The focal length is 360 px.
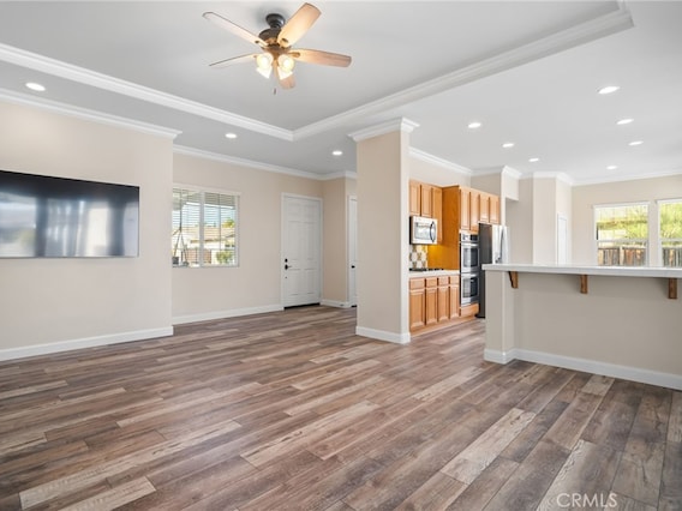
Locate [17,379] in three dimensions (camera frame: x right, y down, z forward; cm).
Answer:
(-303, 116, 322)

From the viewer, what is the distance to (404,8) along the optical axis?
2739mm

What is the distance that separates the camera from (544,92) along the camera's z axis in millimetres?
3992

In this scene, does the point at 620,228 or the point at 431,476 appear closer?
the point at 431,476

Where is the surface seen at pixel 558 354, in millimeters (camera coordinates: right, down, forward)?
(2235, 1020, 3772)

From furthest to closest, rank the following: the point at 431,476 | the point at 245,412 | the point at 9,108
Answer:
1. the point at 9,108
2. the point at 245,412
3. the point at 431,476

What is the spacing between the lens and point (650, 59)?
3352mm

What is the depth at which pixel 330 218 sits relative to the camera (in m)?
7.94

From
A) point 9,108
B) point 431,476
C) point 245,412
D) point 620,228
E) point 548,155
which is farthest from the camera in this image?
point 620,228

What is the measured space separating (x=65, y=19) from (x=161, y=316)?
3.53 m

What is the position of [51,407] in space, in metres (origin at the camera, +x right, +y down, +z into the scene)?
(-2.25, 1.18, 2.68)

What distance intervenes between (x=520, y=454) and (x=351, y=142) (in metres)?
4.58

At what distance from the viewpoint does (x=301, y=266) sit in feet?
25.4

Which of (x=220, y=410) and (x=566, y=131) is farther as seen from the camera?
(x=566, y=131)

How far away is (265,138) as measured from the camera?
539 cm

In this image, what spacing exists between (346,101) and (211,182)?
3.06m

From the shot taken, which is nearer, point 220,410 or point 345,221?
point 220,410

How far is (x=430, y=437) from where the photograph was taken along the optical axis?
2.33 metres

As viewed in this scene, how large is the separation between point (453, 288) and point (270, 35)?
4.60m

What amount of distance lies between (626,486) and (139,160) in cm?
567

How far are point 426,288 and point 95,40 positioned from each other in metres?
4.75

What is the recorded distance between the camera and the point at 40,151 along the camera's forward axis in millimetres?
3985

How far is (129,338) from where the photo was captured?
4623 millimetres
